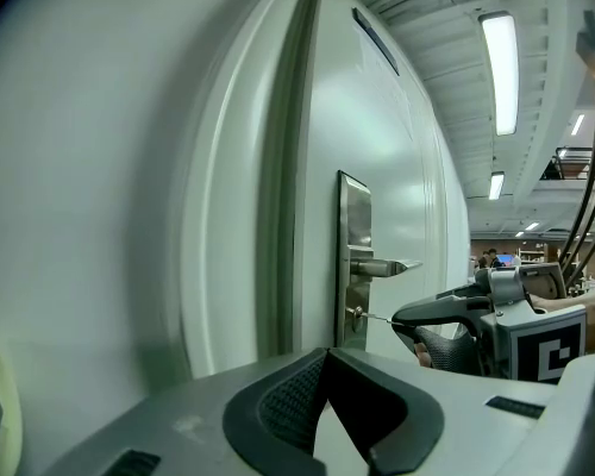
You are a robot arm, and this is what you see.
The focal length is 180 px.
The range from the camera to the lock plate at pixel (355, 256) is 22.1 cm.
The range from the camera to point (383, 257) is 30.0 cm.
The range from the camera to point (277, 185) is 19.3 cm.
